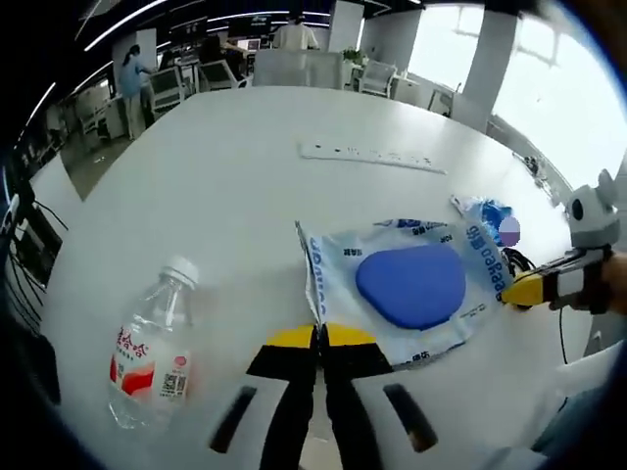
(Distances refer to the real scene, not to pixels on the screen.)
The distance separating the point at <409, 178> and the point at <190, 216> is roughly 32.8 cm.
For the point at <373, 126> versus the point at <414, 231>, the deeper object is the point at <373, 126>.
The distance from the camera to the point at <447, 194> is 30.7 cm.
The camera sees the point at <373, 70> at a depth of 223.9 cm.
